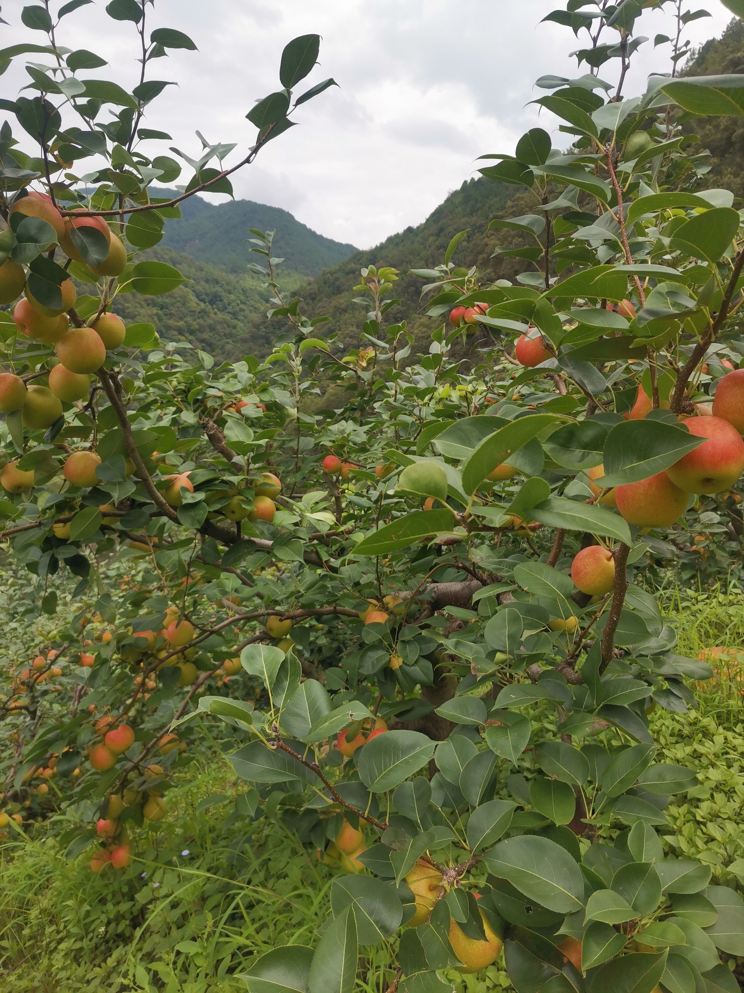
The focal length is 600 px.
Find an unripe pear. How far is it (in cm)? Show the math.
Position in the image: (652, 502)
Endpoints: (617, 505), (687, 498)
Size in pixels = √((687 - 617)² + (505 - 498)²) = 70 px
Actual size ≈ 6.3 cm
Distance = focal length · actual size / size in pixels = 600 · 6.3 / 70 = 54.0 cm
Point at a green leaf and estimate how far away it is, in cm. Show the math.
Position in the image: (644, 450)
Endpoints: (604, 464), (701, 438)
Size in pixels = √((701 - 604)² + (464 - 438)²) = 100 px
Actual size ≈ 7.9 cm
Distance = focal length · actual size / size in pixels = 600 · 7.9 / 100 = 47.4 cm
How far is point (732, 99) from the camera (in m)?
0.451
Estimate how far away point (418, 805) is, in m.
0.676
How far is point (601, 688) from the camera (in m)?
0.734
